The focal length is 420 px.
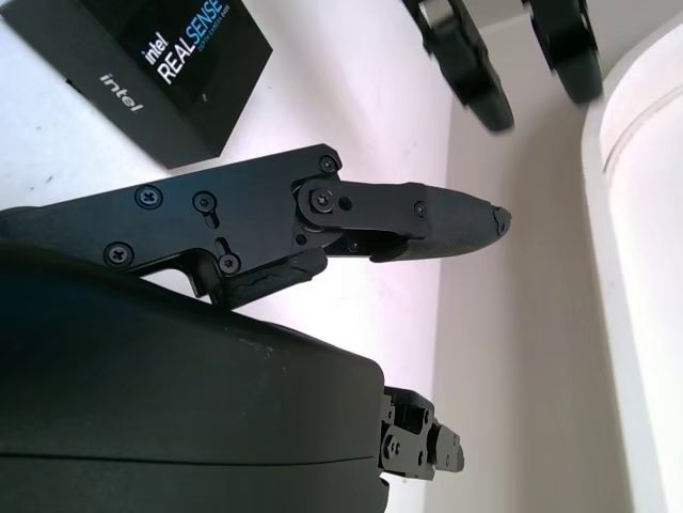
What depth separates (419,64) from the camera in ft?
2.468

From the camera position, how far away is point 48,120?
18.5cm

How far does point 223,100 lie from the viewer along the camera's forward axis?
22.7 centimetres

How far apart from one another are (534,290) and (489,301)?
0.086 m

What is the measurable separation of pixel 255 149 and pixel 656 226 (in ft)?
2.559

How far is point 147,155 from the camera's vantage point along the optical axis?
0.742ft

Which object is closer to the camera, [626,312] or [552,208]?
[626,312]

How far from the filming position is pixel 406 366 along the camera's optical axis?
62.1cm

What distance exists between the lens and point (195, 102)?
209 millimetres

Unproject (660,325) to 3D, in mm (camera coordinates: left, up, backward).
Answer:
(-500, -110, -671)

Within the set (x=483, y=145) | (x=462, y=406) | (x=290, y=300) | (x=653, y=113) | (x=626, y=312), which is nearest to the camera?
(x=290, y=300)

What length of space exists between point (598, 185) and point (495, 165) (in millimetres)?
379

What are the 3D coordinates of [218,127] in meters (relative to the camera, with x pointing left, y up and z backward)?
(0.071, 0.069, -0.224)

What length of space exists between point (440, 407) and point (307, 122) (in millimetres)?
551

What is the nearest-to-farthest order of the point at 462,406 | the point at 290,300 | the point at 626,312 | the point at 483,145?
the point at 290,300
the point at 626,312
the point at 462,406
the point at 483,145

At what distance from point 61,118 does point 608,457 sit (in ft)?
2.373

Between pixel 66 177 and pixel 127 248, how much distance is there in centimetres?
15.6

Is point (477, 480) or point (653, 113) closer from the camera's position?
point (477, 480)

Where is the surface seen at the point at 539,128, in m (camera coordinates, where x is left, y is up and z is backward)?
(-0.464, 0.316, -1.026)

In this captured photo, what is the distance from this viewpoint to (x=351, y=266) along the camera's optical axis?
0.463 meters

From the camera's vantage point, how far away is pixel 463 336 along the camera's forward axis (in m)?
0.784

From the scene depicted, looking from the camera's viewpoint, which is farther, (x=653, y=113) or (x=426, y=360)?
(x=653, y=113)

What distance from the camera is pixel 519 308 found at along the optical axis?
0.781 meters
